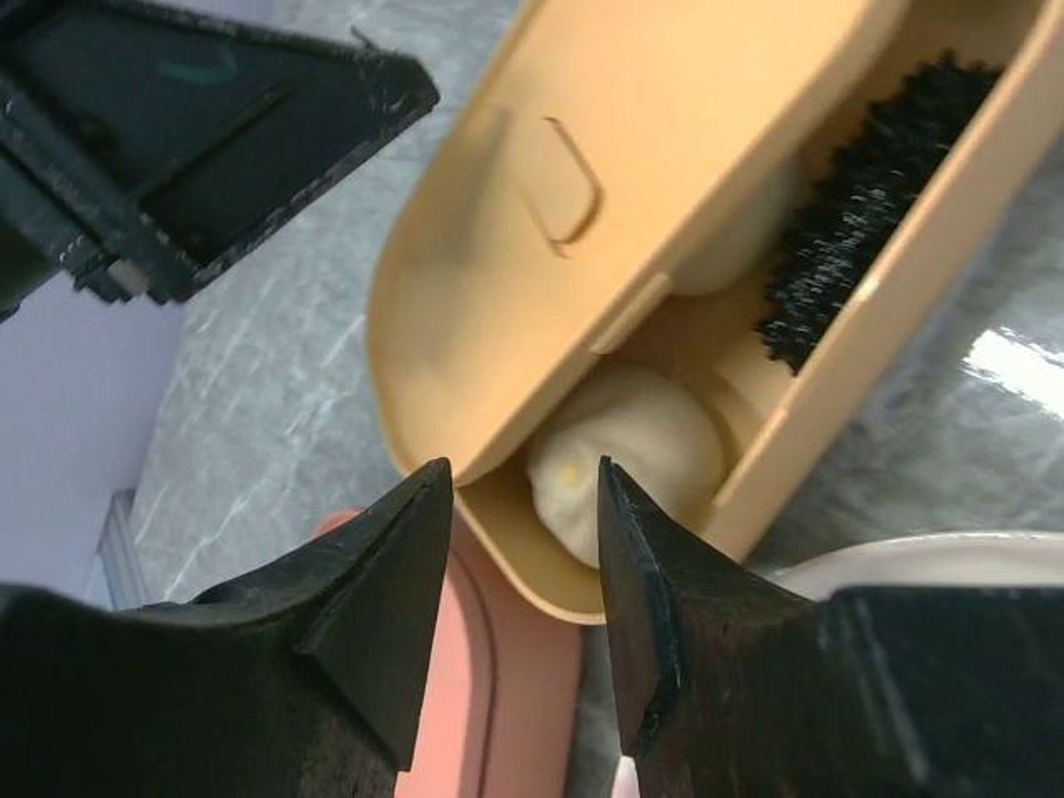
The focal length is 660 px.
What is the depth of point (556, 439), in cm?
17.9
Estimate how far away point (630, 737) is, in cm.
8.8
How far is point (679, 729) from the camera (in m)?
0.063
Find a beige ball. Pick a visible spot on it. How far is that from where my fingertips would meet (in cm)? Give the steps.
Where the fingertips would meet: at (521, 476), depth ~ 14.9 cm
Beige ball: at (640, 454), depth ~ 16.7 cm
Forward = object depth - fingertip depth = 16.7 - 14.9 = 1.8 cm
Right of the fingertips ~ 3.0 cm
Down from the fingertips ~ -0.3 cm
Straight-line distance = sqrt(forward**2 + right**2 + down**2) = sqrt(1.8**2 + 3.0**2 + (-0.3)**2) = 3.5 cm
